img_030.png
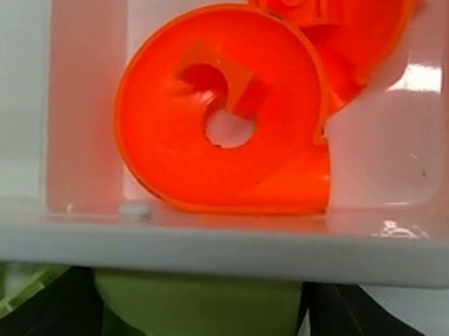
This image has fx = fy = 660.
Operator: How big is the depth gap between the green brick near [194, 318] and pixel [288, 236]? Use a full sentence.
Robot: The depth of the green brick near [194, 318] exceeds that of pixel [288, 236] by 24 millimeters.
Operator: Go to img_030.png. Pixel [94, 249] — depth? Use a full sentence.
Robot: Seen from the camera, pixel [94, 249] lies at a depth of 106 millimeters.
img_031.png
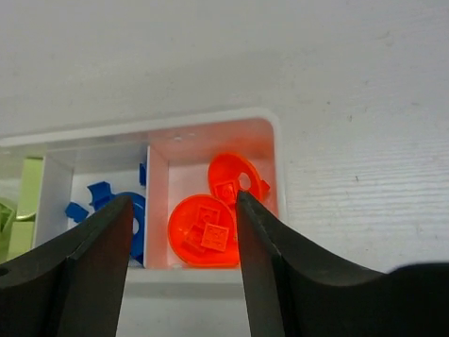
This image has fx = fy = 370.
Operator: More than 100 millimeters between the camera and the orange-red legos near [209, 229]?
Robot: yep
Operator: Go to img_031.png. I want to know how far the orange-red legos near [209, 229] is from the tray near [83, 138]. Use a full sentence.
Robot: The orange-red legos near [209, 229] and the tray near [83, 138] are 105 millimeters apart.
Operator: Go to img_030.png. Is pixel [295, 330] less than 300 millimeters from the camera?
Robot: yep
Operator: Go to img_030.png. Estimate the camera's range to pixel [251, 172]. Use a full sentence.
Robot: Seen from the camera, pixel [251, 172] lies at a depth of 142 millimeters.
